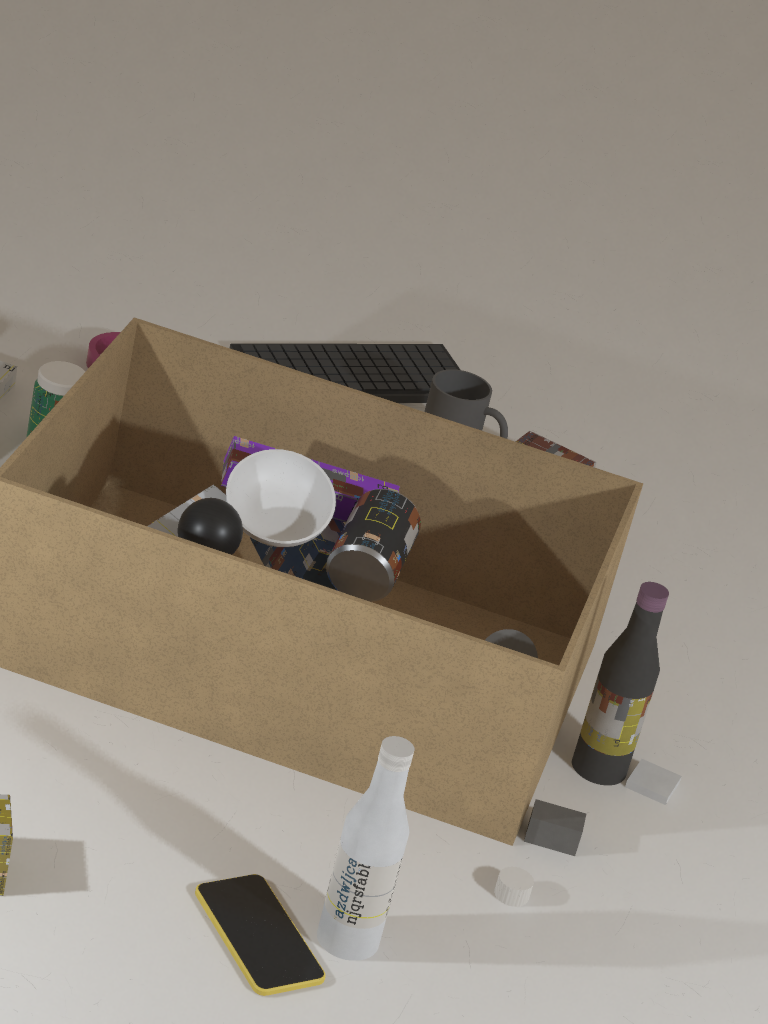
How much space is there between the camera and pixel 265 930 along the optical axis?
7.946ft

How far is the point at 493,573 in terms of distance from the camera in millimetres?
2938

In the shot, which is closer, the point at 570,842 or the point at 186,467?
the point at 570,842

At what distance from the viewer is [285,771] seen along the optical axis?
2643mm

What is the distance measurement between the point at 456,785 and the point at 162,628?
0.334m

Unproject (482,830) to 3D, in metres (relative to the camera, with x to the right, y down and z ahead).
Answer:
(0.099, 0.321, 2.618)

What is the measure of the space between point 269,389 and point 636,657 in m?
0.542

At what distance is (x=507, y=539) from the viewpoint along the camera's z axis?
9.554 feet

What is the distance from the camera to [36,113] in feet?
12.609

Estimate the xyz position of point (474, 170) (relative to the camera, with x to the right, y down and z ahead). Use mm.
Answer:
(139, -525, 3993)

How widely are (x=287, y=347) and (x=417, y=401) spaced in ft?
0.602

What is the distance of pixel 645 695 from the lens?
8.789ft

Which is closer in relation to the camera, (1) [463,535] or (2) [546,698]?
(2) [546,698]

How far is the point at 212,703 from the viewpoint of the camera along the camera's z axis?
263.7 cm

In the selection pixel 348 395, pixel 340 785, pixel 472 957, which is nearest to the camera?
pixel 472 957

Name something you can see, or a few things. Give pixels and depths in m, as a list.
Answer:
- phone (260, 934): 2.416 m
- bottle (622, 693): 2.671 m

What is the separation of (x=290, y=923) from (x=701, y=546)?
952mm

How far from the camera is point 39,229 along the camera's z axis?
3.534m
